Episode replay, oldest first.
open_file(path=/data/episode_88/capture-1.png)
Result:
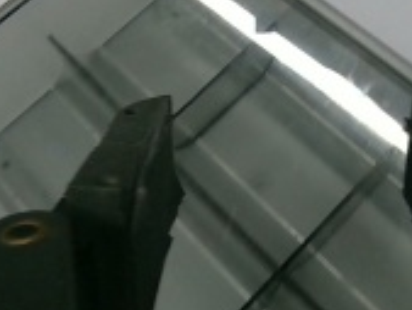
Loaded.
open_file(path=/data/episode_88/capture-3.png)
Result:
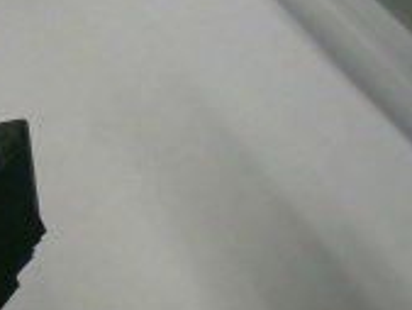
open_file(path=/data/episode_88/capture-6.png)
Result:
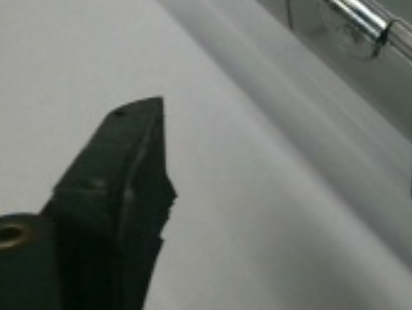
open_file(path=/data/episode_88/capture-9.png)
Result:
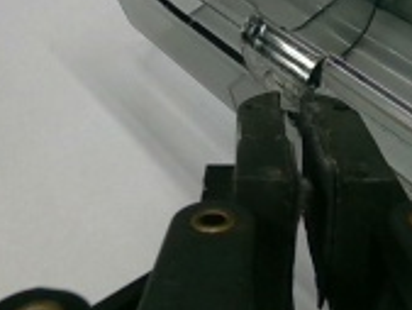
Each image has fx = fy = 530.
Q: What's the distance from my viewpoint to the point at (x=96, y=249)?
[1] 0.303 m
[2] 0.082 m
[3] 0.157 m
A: [3]
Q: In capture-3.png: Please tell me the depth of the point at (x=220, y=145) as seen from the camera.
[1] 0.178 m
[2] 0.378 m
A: [1]
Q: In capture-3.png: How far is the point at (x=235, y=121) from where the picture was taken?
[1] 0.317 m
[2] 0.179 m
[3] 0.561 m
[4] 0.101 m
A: [2]
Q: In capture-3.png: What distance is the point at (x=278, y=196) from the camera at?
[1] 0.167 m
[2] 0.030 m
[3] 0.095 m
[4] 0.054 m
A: [1]
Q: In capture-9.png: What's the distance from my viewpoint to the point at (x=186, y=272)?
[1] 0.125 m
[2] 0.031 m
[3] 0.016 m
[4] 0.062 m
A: [4]
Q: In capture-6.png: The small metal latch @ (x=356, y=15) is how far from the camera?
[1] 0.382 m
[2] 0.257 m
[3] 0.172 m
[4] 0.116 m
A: [4]
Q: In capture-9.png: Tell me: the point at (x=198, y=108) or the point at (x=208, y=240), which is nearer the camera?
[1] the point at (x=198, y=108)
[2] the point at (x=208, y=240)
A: [2]
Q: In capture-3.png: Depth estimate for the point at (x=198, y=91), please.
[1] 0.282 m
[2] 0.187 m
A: [2]
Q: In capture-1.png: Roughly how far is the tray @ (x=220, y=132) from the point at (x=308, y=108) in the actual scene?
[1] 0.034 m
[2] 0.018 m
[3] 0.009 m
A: [1]
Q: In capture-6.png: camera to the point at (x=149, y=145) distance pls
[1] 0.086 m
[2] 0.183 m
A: [1]
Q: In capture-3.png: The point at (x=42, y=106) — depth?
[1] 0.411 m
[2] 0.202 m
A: [2]
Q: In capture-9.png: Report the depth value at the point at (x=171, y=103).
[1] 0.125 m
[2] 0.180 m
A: [2]
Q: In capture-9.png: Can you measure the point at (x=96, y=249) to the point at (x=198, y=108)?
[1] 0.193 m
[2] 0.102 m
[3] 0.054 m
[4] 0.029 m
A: [3]
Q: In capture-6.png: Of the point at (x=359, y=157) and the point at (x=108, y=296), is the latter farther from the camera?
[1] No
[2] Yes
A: [1]
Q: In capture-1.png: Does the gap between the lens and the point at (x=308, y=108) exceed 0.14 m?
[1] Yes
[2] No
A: [1]
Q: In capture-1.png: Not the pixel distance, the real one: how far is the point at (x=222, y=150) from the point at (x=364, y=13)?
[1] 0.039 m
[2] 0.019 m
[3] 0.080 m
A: [3]
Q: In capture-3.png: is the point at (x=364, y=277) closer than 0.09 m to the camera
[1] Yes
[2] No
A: [2]
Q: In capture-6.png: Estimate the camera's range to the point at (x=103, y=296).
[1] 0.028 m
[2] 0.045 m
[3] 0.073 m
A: [3]
